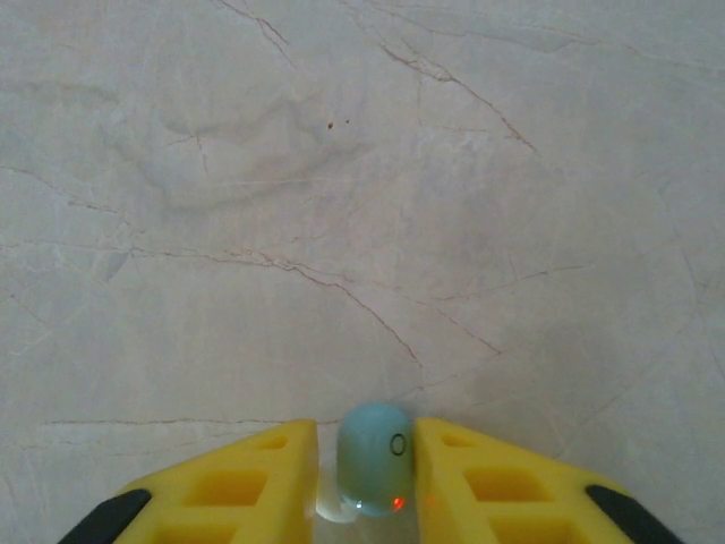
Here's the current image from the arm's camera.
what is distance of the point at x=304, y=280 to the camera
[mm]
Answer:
Roughly 114 mm
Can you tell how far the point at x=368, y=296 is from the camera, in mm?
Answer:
Roughly 107 mm
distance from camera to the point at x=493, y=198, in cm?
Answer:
Roughly 10.2 cm
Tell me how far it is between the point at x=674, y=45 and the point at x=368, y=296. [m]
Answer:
Roughly 0.086 m
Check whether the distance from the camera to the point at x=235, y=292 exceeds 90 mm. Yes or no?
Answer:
Yes
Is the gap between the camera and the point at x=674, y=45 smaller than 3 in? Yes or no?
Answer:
No
